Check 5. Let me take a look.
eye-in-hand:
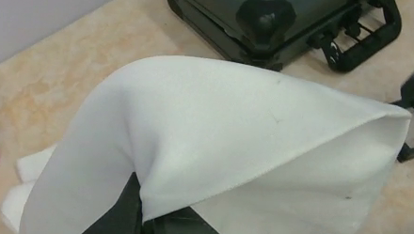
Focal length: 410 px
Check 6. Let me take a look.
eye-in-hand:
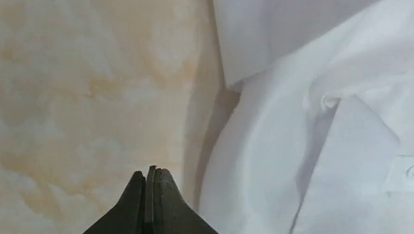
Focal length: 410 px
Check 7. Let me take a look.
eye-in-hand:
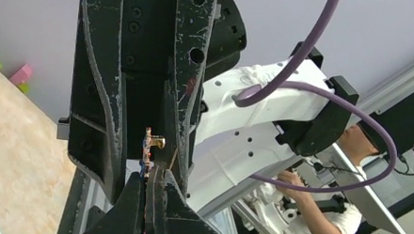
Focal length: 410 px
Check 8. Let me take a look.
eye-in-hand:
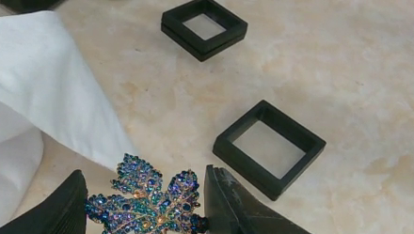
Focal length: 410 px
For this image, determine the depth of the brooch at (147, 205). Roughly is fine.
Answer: Approximately 14 cm.
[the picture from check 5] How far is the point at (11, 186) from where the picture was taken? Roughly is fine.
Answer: I'd estimate 47 cm.
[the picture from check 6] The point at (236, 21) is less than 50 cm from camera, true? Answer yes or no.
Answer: Yes.
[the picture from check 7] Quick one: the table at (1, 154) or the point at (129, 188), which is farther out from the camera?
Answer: The table at (1, 154) is the more distant one.
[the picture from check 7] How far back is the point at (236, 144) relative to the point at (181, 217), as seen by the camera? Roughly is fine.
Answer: Around 45 cm deeper.
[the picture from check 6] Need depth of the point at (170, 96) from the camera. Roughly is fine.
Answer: 24 cm from the camera.
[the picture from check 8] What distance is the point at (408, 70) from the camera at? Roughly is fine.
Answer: That's 48 cm.
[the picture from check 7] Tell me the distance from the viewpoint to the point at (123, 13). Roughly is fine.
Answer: 22 cm.
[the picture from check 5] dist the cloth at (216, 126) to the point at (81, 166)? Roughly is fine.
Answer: About 7 cm apart.
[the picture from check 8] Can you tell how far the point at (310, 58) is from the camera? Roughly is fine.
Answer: Approximately 47 cm.
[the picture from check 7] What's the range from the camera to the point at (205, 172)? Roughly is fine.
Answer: 56 cm, roughly.
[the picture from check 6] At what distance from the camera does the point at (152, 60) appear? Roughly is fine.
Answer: That's 24 cm.
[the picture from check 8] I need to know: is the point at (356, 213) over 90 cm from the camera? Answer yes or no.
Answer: No.
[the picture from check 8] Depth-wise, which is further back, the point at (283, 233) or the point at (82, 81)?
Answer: The point at (82, 81) is further away.
